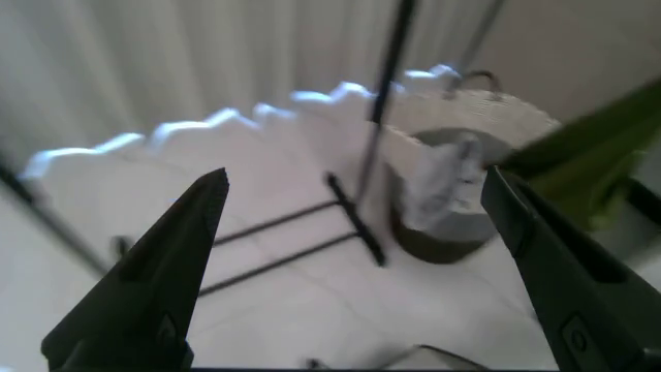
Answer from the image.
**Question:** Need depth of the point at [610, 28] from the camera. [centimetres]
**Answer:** Somewhere near 113.2 centimetres.

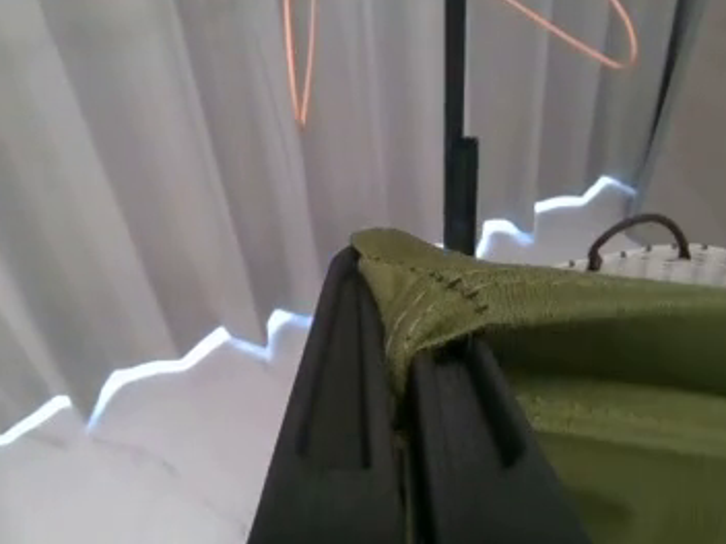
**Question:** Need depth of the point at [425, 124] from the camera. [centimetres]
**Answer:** Somewhere near 153.3 centimetres.

